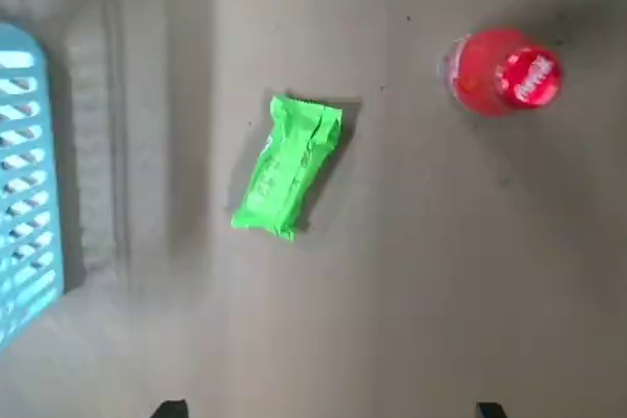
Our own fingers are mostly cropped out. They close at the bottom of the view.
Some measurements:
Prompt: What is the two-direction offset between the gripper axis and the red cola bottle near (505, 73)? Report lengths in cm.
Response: right 7.4 centimeters and up 12.1 centimeters

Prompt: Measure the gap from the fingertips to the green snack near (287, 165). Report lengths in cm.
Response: about 26.6 centimeters

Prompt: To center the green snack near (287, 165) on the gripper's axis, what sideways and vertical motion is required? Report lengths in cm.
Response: left 5.3 centimeters and up 8.4 centimeters

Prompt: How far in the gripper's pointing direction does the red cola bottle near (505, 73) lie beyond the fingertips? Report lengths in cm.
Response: about 8.3 centimeters

